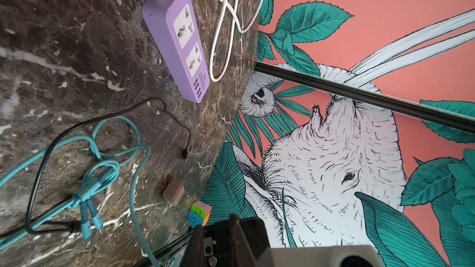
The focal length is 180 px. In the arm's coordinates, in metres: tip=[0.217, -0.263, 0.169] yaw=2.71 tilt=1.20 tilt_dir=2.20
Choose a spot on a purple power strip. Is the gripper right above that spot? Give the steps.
Purple power strip: at (168, 14)
Going straight down, the gripper lands at: (24, 130)
Error right in the image ≈ 0.146 m
Error up in the image ≈ 0.023 m
Image right, in the arm's axes = (cos(yaw), sin(yaw)) = (cos(2.71), sin(2.71)) = (-0.908, 0.418)
Image up, in the arm's axes = (-sin(yaw), cos(yaw)) = (-0.418, -0.908)
Move = error right × image right + error up × image up = 0.146 × (-0.908, 0.418) + 0.023 × (-0.418, -0.908) = (-0.142, 0.040) m
Goal = tip + move = (0.217, -0.263) + (-0.142, 0.040) = (0.075, -0.223) m
Distance to move = √((-0.142)² + 0.040²) = 0.148 m
Lined up (within 0.02 m)? 0.148 ≥ 0.02, so no
